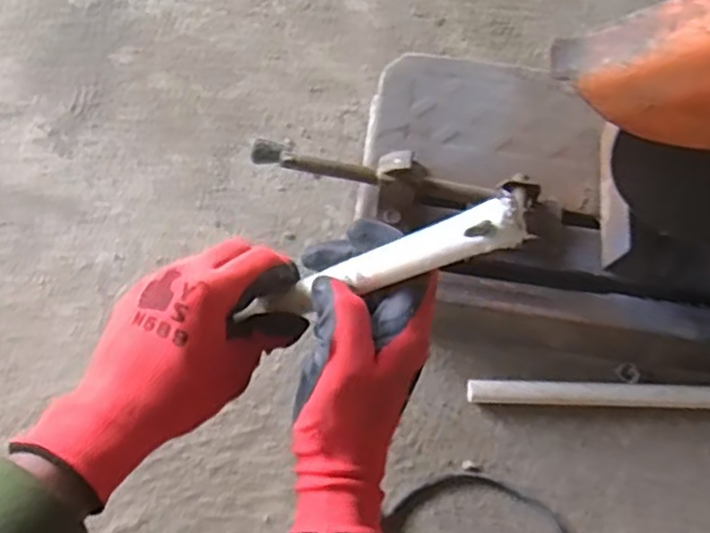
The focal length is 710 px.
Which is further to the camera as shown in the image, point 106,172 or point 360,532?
point 106,172

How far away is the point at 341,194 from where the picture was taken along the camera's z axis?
2.478 feet

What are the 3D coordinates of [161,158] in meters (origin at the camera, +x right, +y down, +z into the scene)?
(-0.209, -0.117, 0.772)

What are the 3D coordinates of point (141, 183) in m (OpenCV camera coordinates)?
(-0.229, -0.089, 0.763)

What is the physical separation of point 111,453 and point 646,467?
516mm

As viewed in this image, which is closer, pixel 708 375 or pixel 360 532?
pixel 360 532

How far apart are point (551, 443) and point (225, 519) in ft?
1.03

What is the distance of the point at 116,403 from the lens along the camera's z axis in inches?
14.37

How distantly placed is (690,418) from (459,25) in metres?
0.50

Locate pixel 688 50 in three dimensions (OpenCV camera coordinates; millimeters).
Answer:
(141, -91, 300)

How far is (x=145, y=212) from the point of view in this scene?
0.75 m

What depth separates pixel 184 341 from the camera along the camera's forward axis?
0.38m

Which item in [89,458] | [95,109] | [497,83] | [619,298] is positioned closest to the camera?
[89,458]

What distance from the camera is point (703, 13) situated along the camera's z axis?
298 millimetres

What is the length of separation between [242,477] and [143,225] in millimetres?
280

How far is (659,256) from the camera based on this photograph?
2.145 ft

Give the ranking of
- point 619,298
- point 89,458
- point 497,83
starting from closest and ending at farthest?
1. point 89,458
2. point 619,298
3. point 497,83

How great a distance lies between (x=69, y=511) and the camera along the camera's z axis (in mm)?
347

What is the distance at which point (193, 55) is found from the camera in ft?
2.70

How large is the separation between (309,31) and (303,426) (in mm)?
585

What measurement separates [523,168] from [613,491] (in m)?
0.32

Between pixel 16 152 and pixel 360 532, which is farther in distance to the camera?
pixel 16 152

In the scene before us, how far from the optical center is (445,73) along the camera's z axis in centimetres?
71.6
